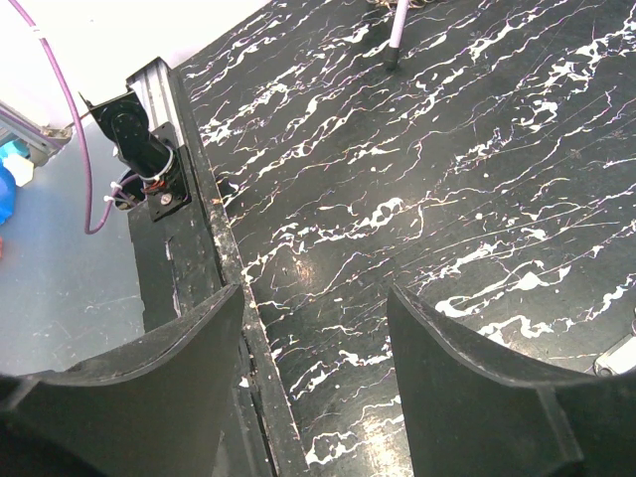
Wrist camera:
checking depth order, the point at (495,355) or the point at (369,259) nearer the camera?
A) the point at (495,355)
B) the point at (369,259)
A)
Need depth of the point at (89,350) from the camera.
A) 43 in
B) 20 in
B)
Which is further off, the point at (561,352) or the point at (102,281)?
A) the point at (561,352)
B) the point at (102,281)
B)
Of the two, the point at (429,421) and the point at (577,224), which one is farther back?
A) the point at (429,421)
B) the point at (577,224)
B)
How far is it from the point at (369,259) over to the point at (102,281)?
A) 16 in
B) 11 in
A)
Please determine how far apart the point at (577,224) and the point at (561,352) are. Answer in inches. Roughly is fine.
5 in
